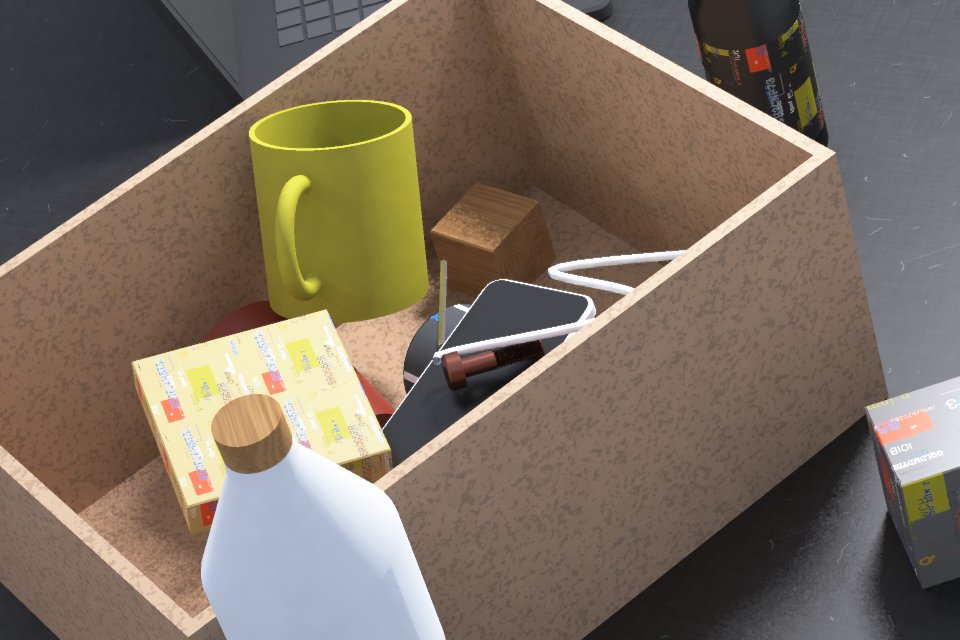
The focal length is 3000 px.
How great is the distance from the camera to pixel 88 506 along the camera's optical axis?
5.458ft

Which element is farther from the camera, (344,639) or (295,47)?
(295,47)

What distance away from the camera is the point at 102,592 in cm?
143.1

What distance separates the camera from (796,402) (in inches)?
60.33

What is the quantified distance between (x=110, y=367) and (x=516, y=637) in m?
0.30

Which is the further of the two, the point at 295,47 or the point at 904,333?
the point at 295,47

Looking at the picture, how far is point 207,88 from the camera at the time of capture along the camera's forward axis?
1.93 meters

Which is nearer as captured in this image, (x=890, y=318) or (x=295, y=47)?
(x=890, y=318)

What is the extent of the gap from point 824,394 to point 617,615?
0.518ft

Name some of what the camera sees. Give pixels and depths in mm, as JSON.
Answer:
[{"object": "bolt", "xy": [486, 362], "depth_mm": 1496}, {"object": "cube", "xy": [492, 240], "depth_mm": 1674}]

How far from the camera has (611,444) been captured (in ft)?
4.78

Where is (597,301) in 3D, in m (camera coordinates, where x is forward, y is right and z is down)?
(1.684, 0.066, -0.010)

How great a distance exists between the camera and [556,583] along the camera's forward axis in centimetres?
147.6

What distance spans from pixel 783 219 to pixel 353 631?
34.7 centimetres

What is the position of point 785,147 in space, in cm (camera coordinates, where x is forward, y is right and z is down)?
(148.9, 15.2, -8.6)

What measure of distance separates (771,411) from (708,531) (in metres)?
0.07

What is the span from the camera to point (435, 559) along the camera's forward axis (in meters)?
1.41

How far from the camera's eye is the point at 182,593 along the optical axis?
1.60m
